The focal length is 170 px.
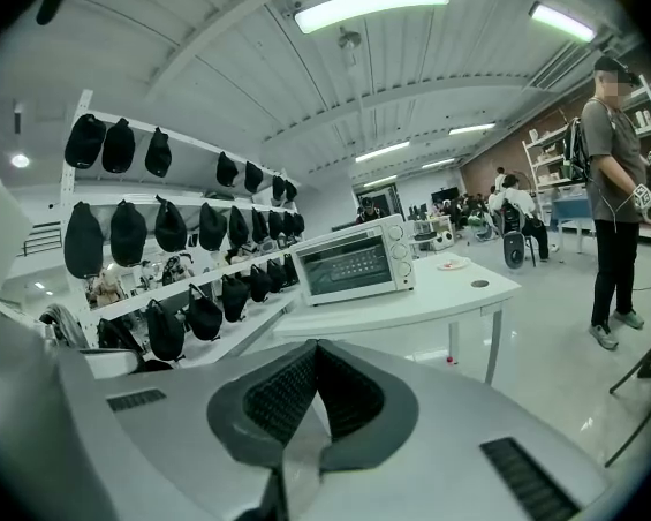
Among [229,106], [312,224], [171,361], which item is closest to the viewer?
[171,361]

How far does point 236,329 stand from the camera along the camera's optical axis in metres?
0.96

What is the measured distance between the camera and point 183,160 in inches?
34.54

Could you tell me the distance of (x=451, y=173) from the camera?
4.40m

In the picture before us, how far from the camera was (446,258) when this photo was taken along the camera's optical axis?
785mm

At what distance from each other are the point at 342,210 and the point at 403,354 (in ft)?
12.93

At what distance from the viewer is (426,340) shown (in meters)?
1.31

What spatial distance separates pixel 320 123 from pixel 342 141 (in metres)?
1.11

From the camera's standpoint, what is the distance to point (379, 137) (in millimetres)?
3258

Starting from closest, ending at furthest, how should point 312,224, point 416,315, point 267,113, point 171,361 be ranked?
point 416,315 < point 171,361 < point 267,113 < point 312,224

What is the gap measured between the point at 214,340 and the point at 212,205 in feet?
2.56

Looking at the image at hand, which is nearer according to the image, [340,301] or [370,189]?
[340,301]

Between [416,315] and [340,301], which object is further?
[340,301]

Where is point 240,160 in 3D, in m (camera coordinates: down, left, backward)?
(-0.802, 0.680, -1.182)

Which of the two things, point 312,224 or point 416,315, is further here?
point 312,224

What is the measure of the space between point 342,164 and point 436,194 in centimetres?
294.9

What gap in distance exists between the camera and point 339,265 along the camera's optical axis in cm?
64.1

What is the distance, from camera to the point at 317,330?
52.2 centimetres

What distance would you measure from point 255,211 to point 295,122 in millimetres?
2006

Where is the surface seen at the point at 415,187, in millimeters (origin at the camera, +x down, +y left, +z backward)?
(-2163, -2700, -4646)

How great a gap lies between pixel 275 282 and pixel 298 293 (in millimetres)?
446

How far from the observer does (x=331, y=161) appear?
4000 millimetres

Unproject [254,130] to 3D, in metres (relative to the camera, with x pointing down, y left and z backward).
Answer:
(-1.922, 1.043, -2.078)
